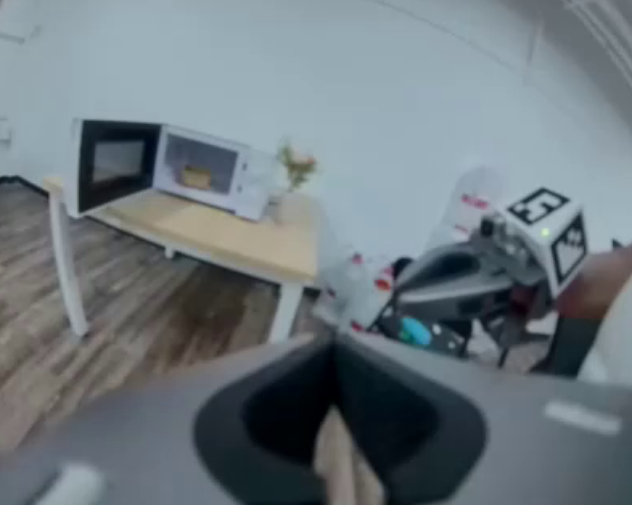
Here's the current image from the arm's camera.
**Question:** Need depth of the spot at x=140, y=153 from the camera.
**Answer:** 25.4 inches

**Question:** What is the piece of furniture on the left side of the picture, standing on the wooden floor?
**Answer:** It is a table with a light wooden top and white legs.

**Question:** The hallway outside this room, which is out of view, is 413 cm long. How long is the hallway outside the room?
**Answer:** 413 cm

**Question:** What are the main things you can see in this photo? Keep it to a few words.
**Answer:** Microwave, table, plant, grippers, plastic bottles

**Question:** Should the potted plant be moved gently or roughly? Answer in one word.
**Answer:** Gently

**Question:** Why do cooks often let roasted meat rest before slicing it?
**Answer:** Resting helps the meat hold on to its juices when it is cut.

**Question:** What depth would a depth sensor at the camera report for the container at x=195, y=179?
**Answer:** 30.4 inches

